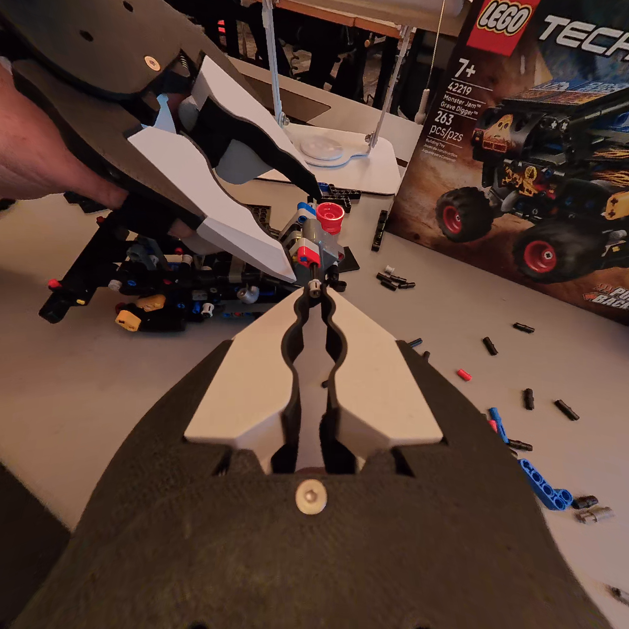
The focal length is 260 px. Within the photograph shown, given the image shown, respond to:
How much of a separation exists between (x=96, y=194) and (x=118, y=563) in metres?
0.148

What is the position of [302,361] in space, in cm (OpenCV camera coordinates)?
(-0.9, 3.7, 20.6)

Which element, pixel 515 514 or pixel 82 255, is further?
pixel 82 255

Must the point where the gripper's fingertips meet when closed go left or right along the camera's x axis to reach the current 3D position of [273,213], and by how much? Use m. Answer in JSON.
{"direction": "left", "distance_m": 0.048}

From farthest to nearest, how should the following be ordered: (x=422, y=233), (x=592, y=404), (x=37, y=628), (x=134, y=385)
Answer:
(x=422, y=233), (x=592, y=404), (x=134, y=385), (x=37, y=628)

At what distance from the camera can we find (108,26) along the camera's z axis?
0.351ft

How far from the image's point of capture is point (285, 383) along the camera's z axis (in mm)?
78

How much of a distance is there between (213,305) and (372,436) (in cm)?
16.3

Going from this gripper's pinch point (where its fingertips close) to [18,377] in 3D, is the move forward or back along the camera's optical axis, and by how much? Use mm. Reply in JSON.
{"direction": "forward", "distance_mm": 25}

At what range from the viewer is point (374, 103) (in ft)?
5.653

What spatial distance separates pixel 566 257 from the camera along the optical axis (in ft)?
0.790

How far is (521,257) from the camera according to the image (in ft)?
0.850

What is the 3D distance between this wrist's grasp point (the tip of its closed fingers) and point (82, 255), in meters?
0.141

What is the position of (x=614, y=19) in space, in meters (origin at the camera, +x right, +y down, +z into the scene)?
(0.166, -0.164, 0.147)

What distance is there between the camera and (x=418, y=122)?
0.846ft

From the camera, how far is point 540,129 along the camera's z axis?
0.622 ft

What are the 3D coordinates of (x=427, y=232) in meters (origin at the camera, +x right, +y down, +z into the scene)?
(0.122, -0.088, 0.284)

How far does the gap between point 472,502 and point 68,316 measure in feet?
0.898

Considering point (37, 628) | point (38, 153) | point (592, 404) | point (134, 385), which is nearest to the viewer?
point (37, 628)

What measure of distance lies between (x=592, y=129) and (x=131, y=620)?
30.6 cm

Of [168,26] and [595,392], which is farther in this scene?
[595,392]

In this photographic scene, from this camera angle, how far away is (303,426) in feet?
0.591

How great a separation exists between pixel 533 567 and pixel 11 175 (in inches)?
8.75

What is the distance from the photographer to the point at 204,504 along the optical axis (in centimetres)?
4.8

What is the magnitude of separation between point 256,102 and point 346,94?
84.90 inches

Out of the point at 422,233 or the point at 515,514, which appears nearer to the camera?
the point at 515,514

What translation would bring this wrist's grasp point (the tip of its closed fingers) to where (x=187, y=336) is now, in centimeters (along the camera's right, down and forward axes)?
(-10.0, 3.2, 5.5)
